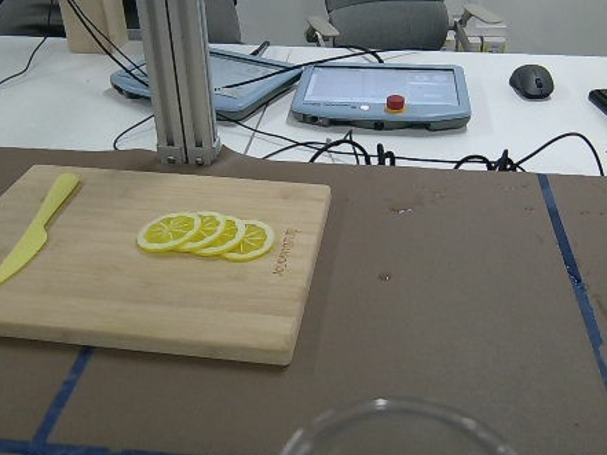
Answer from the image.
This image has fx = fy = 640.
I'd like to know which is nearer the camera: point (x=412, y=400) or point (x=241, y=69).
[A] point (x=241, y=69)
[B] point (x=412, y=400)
B
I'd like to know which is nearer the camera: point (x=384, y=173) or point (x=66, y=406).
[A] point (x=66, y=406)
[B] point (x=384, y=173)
A
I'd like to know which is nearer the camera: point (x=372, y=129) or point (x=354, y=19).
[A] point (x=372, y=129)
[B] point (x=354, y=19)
A
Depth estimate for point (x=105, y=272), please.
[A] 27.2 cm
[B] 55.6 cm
B
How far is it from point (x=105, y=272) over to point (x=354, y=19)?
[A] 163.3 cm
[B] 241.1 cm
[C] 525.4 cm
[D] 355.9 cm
A
